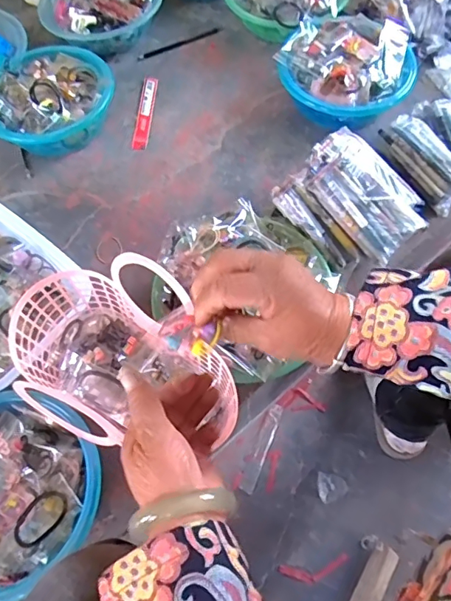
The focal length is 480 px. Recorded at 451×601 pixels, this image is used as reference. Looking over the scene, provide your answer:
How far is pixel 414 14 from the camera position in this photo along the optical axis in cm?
86.9

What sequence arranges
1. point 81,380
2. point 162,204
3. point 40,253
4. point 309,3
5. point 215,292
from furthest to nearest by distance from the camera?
point 309,3
point 162,204
point 40,253
point 81,380
point 215,292

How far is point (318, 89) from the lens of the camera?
800mm

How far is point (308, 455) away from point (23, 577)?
451mm

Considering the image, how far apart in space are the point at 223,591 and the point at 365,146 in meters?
0.620

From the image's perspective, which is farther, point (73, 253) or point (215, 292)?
point (73, 253)

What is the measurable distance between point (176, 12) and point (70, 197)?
522 millimetres

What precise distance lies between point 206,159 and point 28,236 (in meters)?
0.323

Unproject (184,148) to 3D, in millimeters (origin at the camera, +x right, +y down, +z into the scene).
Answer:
(-72, -268, 848)

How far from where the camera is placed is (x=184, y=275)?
24.80 inches

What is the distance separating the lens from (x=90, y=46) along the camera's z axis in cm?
91.9

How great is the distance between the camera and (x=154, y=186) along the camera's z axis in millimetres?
811

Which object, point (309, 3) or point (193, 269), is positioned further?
point (309, 3)

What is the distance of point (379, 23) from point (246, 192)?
39.7cm

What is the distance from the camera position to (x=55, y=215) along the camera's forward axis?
0.801 metres

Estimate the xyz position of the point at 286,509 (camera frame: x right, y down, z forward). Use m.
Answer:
(0.096, 0.328, 0.765)

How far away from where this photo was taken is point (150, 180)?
0.816 meters

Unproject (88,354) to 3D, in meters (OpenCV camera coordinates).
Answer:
(-0.167, 0.065, 0.590)

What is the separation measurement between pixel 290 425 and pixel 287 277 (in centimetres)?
55.1

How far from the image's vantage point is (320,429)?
816mm

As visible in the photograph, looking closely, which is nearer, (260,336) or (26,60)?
(260,336)

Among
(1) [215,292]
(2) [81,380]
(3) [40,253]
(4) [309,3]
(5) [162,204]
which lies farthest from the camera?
(4) [309,3]

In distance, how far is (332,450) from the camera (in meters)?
0.802
